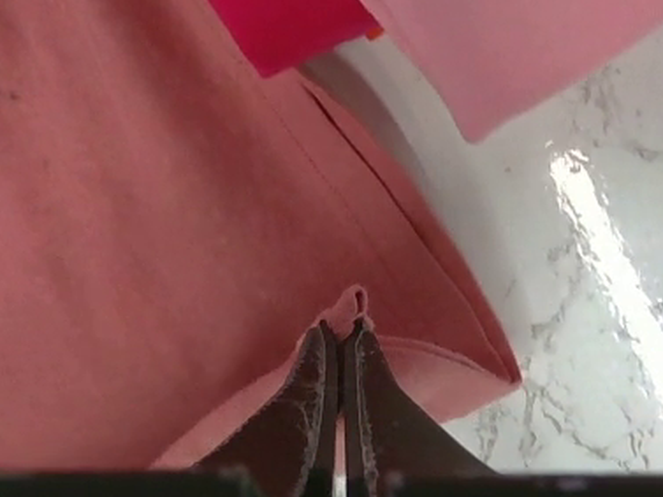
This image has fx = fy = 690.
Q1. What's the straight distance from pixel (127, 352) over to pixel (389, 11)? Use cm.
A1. 16.4 cm

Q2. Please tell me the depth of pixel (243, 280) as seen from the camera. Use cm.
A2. 23.2 cm

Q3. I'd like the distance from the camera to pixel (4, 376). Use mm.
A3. 261 mm

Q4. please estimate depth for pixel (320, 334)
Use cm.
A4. 14.2 cm

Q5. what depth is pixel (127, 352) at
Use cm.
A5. 24.8 cm

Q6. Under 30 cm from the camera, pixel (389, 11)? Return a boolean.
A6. true

